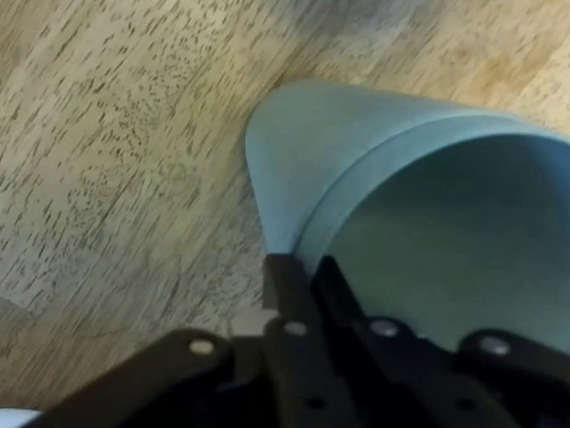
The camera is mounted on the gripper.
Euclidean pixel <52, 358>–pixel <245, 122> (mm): 149
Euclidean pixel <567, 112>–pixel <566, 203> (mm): 150
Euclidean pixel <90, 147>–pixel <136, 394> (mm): 203
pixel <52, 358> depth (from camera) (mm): 318
